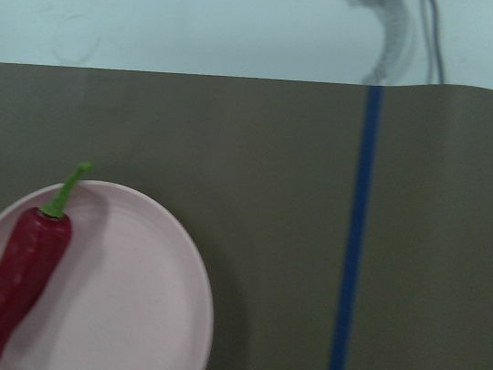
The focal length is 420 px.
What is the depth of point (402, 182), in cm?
29.6
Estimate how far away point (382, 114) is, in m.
0.31
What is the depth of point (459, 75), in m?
0.33
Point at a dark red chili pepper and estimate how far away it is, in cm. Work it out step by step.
Location: (38, 239)
Edge pixels: (2, 257), (46, 281)
Span in the image = √((46 - 2)² + (281 - 257)²) = 50 px
Physical span ≈ 3.5 cm
Depth = focal length · physical span / span in the image = 420 · 3.5 / 50 = 29.4 cm
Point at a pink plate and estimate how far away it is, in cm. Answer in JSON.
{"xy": [126, 301], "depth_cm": 31.0}
